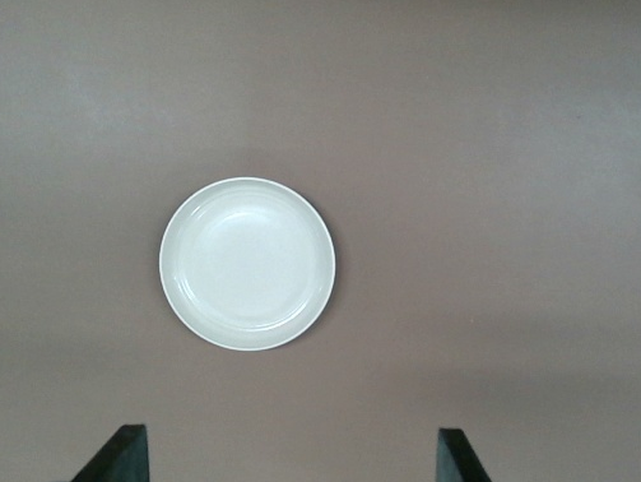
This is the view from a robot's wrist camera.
Input: Estimate the distance from the camera to point (371, 274).
Output: 0.585 meters
Input: What distance separates point (519, 274) from the camera?
Output: 0.583 meters
Input: Give the depth of point (382, 112) relative to the camera.
Output: 0.567 meters
Input: Less than 0.3 meters from the camera: is that where point (214, 407) is?
Output: nope
